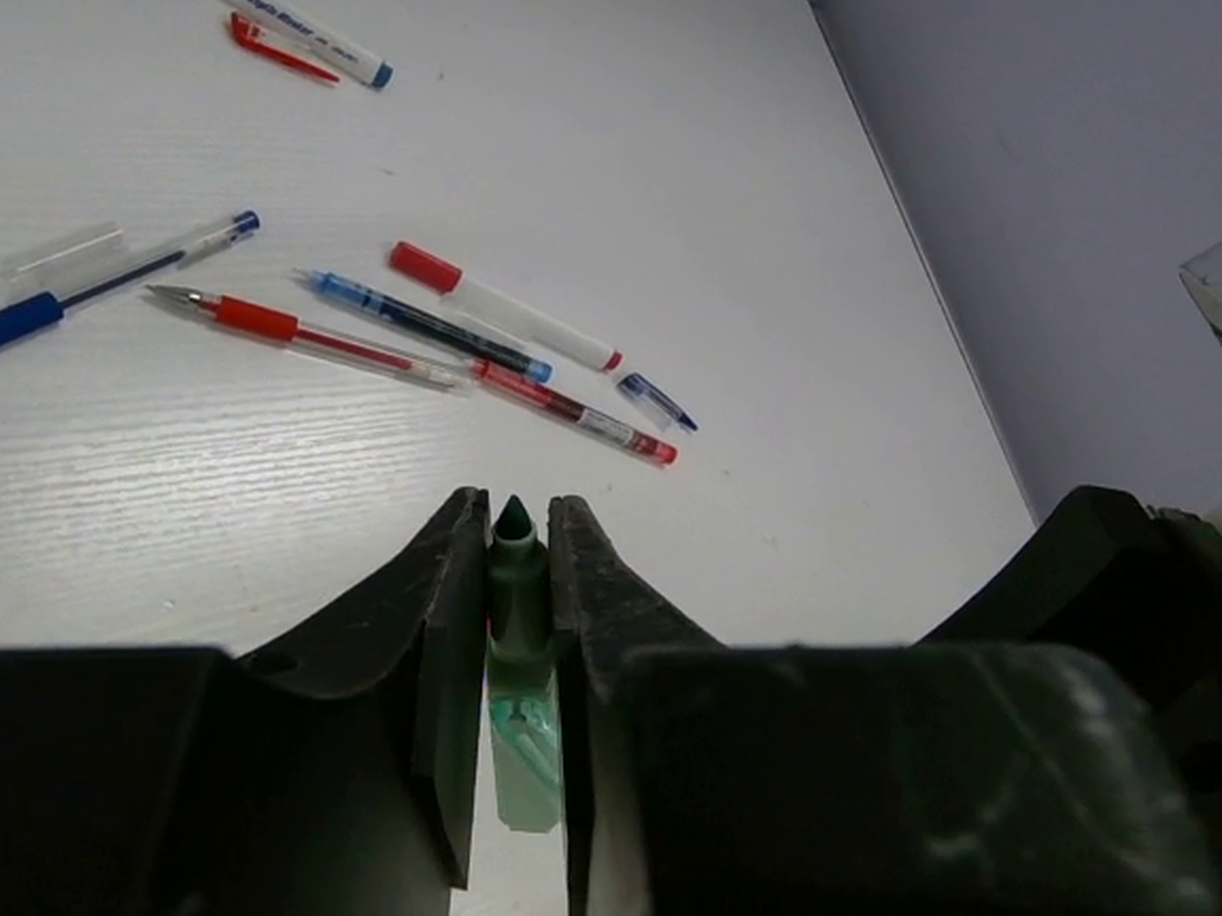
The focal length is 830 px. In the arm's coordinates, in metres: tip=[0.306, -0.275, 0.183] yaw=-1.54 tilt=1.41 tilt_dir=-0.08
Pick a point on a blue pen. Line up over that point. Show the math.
Blue pen: at (326, 283)
Going straight down, the gripper lands at: (254, 667)
Gap right in the picture ≈ 0.002 m
Gap up in the picture ≈ 0.149 m
Picture right, in the arm's axes = (cos(yaw), sin(yaw)) = (cos(-1.54), sin(-1.54)) = (0.031, -1.000)
Picture up, in the arm's axes = (-sin(yaw), cos(yaw)) = (1.000, 0.031)
Move = gap right * picture right + gap up * picture up = 0.002 * (0.031, -1.000) + 0.149 * (1.000, 0.031) = (0.149, 0.003) m
New position = tip + move = (0.306, -0.275) + (0.149, 0.003) = (0.455, -0.272) m
Length of the move = sqrt(0.149^2 + 0.003^2) = 0.149 m
Lined up before the move (within 0.02 m)? 0.149 >= 0.02, so no
